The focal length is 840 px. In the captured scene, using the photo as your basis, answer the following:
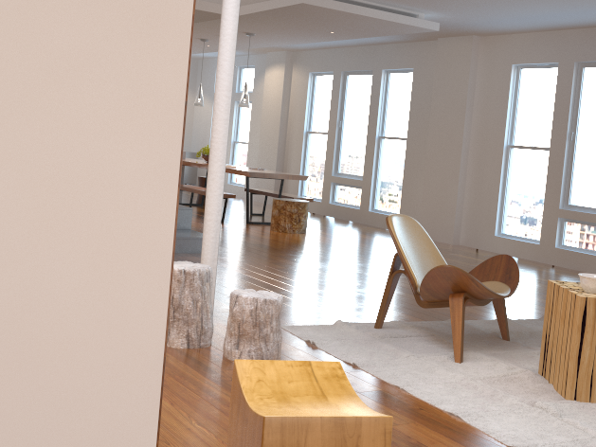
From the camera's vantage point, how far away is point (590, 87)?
919 cm

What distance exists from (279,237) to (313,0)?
2888mm

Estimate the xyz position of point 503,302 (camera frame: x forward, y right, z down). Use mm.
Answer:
(5177, 1277, 492)

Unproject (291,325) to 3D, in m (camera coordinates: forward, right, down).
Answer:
(5.22, -0.04, 0.63)

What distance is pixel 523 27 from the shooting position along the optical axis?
9576mm

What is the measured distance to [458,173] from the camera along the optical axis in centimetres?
1073

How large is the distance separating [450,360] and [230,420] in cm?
226

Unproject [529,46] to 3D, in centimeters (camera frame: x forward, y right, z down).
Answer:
(988, 278, -212)

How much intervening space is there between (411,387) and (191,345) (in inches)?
46.7

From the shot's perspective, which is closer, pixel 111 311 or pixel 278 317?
pixel 111 311

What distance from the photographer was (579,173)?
9.30m

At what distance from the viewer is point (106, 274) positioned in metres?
1.37

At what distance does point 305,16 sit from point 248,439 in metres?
7.49

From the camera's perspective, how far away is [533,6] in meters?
8.19

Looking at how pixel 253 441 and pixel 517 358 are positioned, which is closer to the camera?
pixel 253 441

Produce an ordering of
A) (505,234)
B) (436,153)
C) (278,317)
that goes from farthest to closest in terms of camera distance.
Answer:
(436,153)
(505,234)
(278,317)

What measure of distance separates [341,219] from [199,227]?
11.5ft

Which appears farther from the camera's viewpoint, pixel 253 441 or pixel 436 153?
pixel 436 153

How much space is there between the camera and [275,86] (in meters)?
14.8

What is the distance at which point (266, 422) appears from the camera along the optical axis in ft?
7.00

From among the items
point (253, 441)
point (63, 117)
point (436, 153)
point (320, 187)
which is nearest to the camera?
point (63, 117)

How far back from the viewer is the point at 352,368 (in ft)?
14.1

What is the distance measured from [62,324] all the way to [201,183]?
12200mm
